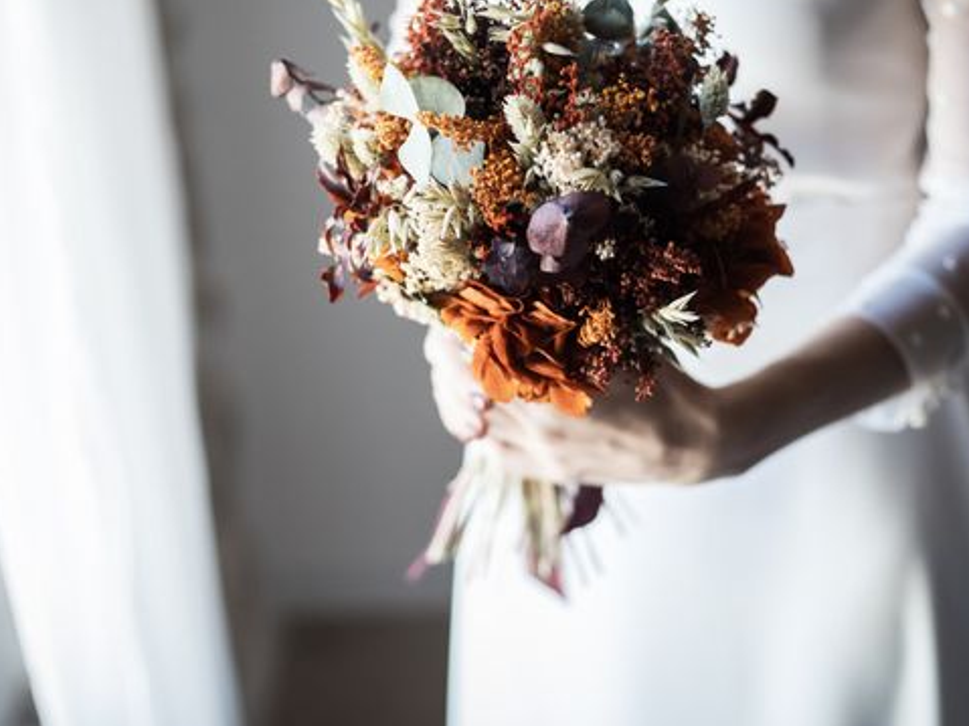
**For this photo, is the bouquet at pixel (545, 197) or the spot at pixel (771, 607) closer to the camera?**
the bouquet at pixel (545, 197)

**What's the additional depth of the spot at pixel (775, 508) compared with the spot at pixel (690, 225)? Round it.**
27 cm

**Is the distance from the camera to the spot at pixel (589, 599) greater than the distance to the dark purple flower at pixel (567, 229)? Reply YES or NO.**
YES

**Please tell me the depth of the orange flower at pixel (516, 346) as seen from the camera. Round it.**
94 cm

